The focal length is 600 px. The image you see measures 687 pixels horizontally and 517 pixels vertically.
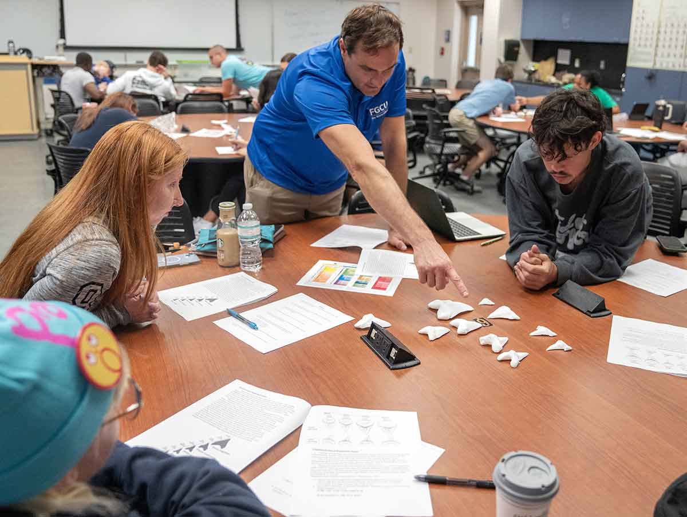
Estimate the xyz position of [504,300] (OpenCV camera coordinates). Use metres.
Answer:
(0.48, 0.13, 1.81)

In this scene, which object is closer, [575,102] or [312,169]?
[575,102]

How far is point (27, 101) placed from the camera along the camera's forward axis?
28.8 ft

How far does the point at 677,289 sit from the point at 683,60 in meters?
6.55

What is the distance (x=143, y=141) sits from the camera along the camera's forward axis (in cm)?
151

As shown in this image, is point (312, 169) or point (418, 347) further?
point (312, 169)

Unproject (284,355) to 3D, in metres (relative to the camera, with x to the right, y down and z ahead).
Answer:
(-0.15, 0.24, 1.49)

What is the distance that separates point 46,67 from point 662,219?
30.2ft

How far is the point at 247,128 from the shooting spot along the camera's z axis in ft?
16.1

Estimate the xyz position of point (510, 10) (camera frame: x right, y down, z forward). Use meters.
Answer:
(2.76, -4.09, 9.98)

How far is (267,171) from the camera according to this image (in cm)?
252

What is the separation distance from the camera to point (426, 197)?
2352mm

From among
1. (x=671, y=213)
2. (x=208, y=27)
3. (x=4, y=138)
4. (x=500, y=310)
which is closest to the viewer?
(x=500, y=310)

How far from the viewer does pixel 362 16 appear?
6.63 feet

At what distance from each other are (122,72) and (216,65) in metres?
2.94

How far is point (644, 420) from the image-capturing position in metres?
1.23

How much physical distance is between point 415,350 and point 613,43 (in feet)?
29.0

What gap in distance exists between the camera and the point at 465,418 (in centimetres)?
124

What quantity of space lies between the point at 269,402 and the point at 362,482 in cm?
30

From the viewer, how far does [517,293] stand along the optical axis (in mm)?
1864

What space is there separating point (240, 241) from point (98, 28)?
31.8 ft

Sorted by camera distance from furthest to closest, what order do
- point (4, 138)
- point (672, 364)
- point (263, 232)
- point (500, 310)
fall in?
point (4, 138), point (263, 232), point (500, 310), point (672, 364)

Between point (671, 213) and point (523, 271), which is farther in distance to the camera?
point (671, 213)
